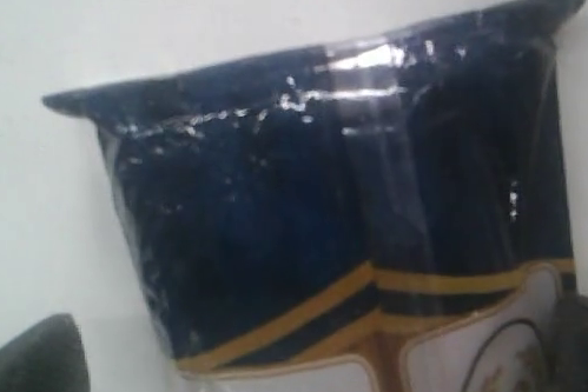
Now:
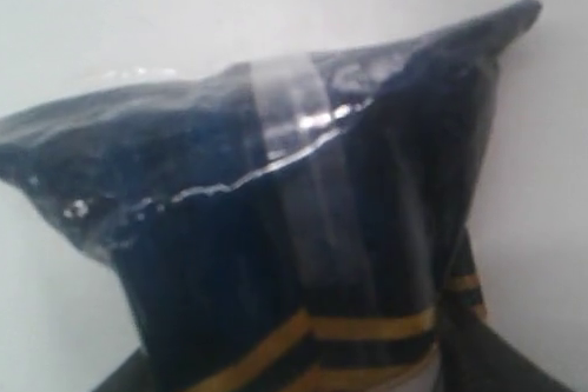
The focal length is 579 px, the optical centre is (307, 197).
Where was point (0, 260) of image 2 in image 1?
[65, 233]
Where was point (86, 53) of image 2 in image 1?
[157, 46]
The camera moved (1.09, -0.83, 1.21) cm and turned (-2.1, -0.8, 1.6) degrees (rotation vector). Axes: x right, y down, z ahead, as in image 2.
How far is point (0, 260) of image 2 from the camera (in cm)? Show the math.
In image 1: (65, 233)
Lens distortion: small
With the camera's turn undone = (65, 233) rotated by (2.1, 0.8, -1.6) degrees = (76, 218)
Parallax in x = 76 - 0 = 76 px
Pixels from centre = 76 - 307 = -231 px
Depth = (focal length · move right - pixels from centre · move ahead) / parallax = (579 · 1.09 - (-231) · 1.21) / 76 = (631.11 - (-279.51)) / 76 = 910.62 / 76 = 12.0 cm
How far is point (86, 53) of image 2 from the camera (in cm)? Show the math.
In image 1: (157, 46)
Lens distortion: small
With the camera's turn undone = (157, 46) rotated by (2.1, 0.8, -1.6) degrees = (160, 28)
Parallax in x = 160 - 86 = 74 px
Pixels from centre = 160 - 307 = -147 px
Depth = (focal length · move right - pixels from centre · move ahead) / parallax = (579 · 1.09 - (-147) · 1.21) / 74 = (631.11 - (-177.87)) / 74 = 808.98 / 74 = 10.9 cm
